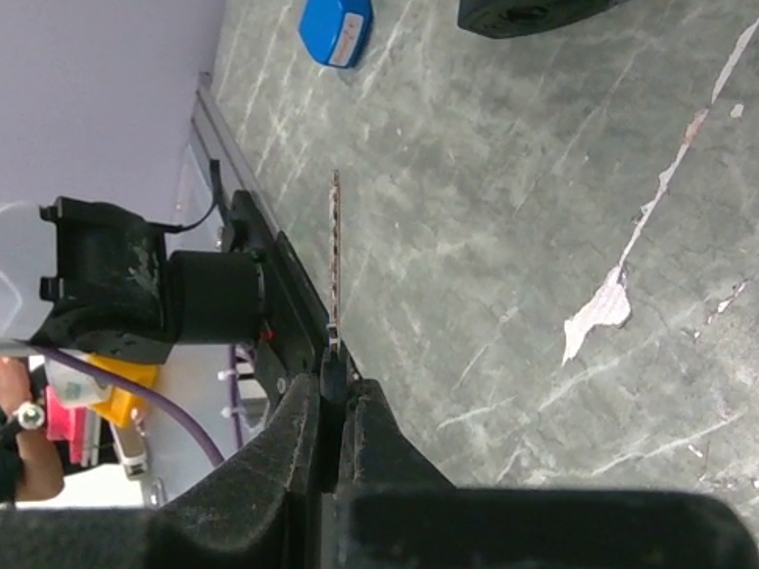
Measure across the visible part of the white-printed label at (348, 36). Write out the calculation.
Actual span ≈ 2.7 cm
Endpoints: (339, 64), (357, 14)
Apparent span = √((357 − 339)² + (64 − 14)²) = 53 px
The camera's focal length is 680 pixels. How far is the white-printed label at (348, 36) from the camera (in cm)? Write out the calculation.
Depth = focal length × actual span ÷ apparent span = 680 × 2.7 ÷ 53 = 34.6 cm
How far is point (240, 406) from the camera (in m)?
0.517
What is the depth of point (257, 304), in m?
0.447
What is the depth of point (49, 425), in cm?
138.4
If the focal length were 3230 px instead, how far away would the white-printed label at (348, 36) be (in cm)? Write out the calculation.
Depth = focal length × actual span ÷ apparent span = 3230 × 2.7 ÷ 53 = 164.5 cm
